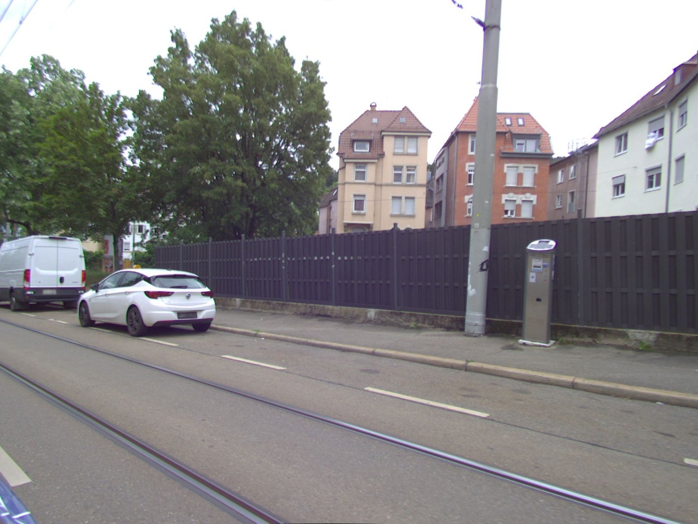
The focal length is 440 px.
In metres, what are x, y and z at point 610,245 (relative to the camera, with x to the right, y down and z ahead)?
(4.32, -0.27, 7.41)

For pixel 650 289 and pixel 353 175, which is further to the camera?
pixel 353 175

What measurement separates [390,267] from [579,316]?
395 cm

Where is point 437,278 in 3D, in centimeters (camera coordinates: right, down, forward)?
(186, 34, 932)

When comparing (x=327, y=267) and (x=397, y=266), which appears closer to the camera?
(x=397, y=266)

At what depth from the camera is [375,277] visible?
33.8 feet

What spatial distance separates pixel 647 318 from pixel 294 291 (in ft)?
26.1

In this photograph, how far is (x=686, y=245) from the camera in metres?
6.73

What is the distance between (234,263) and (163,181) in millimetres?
11882

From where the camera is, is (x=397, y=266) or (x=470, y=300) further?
(x=397, y=266)

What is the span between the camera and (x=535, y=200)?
43632 mm

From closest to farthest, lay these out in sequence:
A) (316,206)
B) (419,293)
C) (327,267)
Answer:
1. (419,293)
2. (327,267)
3. (316,206)

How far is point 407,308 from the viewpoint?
9.76m

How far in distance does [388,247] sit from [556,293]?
3739 mm

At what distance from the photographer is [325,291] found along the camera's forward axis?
11.3m

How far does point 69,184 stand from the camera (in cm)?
2487

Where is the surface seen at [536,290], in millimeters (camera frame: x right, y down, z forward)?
(3185, 473, 7545)

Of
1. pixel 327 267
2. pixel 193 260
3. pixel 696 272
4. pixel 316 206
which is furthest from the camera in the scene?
pixel 316 206

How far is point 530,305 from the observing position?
25.1ft

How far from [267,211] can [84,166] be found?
1005 centimetres

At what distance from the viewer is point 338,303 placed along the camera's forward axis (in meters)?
10.9

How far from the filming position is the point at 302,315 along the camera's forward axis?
1162 cm

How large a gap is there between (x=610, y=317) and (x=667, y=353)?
3.18ft
